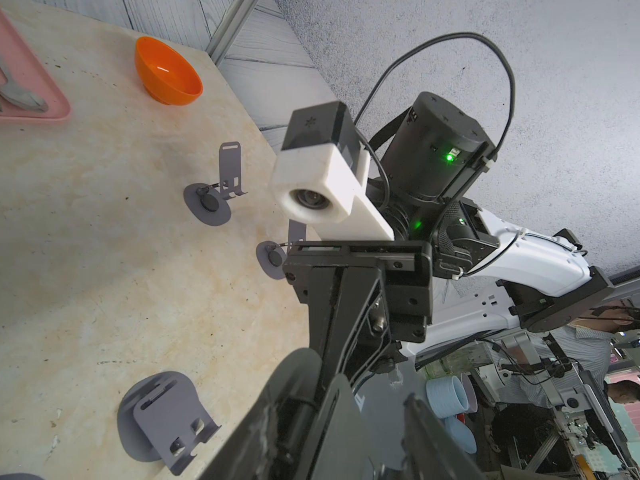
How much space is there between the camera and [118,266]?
0.35 meters

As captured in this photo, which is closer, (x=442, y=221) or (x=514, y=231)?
(x=442, y=221)

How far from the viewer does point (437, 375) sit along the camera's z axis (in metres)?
0.80

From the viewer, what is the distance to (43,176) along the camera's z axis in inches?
13.40

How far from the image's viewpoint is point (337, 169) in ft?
0.36

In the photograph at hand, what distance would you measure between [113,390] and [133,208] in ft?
0.74

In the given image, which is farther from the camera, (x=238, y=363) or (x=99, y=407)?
(x=238, y=363)

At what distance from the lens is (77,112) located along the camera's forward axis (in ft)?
1.34

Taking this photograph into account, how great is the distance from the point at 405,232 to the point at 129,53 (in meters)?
0.62

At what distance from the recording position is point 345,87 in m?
0.68

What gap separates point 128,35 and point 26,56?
0.22 meters

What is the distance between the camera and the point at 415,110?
0.590 ft

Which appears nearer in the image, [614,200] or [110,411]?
[110,411]

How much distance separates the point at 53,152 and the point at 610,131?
2.999ft

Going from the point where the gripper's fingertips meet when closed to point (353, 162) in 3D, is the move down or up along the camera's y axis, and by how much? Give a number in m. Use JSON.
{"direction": "up", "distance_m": 0.090}

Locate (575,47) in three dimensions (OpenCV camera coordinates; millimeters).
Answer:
(473, -334, 494)

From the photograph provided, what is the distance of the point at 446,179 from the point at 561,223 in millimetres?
599

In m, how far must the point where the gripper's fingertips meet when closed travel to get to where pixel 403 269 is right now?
0.09

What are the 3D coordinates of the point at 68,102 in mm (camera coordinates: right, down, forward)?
(-340, -174, 393)

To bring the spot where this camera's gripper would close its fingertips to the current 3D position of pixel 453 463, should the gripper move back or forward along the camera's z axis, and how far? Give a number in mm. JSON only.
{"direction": "back", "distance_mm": 33}

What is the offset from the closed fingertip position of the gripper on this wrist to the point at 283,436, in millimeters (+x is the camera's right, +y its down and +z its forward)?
(-18, 10, 1)

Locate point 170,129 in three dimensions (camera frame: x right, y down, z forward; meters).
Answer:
(-0.276, -0.191, 0.525)

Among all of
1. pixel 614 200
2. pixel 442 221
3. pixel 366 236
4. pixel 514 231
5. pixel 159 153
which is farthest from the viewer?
pixel 614 200

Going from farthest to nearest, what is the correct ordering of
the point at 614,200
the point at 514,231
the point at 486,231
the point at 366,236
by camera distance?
the point at 614,200
the point at 514,231
the point at 486,231
the point at 366,236

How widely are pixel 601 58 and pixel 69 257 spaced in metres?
0.88

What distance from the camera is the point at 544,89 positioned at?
531 millimetres

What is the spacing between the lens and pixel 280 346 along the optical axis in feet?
1.56
